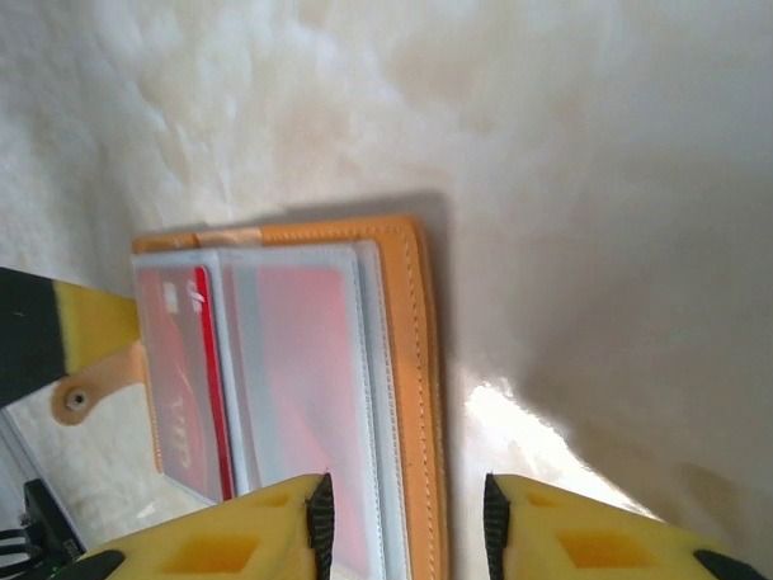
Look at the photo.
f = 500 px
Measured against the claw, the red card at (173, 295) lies left.
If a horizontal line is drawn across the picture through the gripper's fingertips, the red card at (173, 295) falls above it.
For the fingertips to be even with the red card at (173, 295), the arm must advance 9 centimeters.
